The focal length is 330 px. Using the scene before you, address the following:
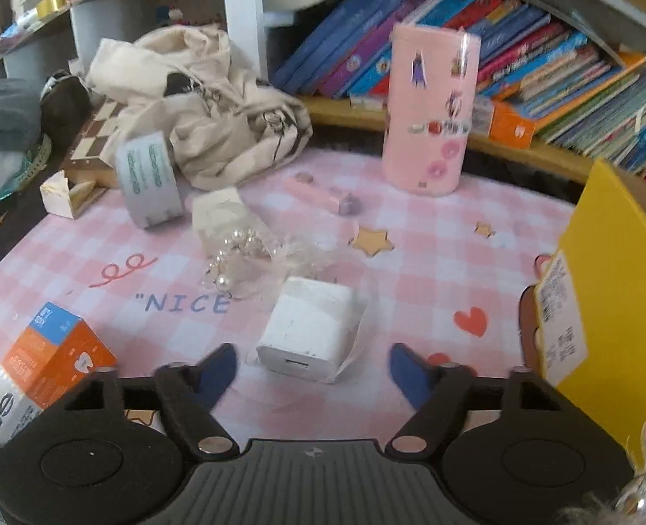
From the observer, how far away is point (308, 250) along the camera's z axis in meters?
0.254

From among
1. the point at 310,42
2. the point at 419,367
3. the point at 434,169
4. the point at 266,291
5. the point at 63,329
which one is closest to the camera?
the point at 419,367

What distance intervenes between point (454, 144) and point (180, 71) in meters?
0.291

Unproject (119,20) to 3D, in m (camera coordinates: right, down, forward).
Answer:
(-0.437, -0.537, 0.472)

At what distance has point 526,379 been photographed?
0.075 m

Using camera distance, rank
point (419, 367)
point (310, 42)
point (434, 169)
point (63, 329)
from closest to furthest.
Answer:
1. point (419, 367)
2. point (63, 329)
3. point (434, 169)
4. point (310, 42)

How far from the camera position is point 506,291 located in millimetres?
222

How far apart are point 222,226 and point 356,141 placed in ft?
0.800

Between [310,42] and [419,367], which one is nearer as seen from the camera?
[419,367]

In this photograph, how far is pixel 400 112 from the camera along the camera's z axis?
10.86 inches

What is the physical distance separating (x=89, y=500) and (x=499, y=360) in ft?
0.692

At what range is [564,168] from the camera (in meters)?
0.319

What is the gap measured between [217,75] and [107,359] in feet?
1.016

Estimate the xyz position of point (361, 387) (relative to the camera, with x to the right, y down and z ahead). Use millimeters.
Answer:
(22, 68, 171)

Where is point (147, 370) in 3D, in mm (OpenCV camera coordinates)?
(-107, 66, 174)

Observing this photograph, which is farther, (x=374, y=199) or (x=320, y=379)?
(x=374, y=199)

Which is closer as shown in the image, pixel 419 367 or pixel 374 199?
pixel 419 367

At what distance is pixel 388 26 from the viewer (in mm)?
339

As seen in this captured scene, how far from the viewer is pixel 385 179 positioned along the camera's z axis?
33.5 cm

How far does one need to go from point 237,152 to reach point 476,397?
329mm

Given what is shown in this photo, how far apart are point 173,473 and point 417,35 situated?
30.4 cm

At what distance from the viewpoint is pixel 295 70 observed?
41.4 centimetres

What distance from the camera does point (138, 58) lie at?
26.5cm
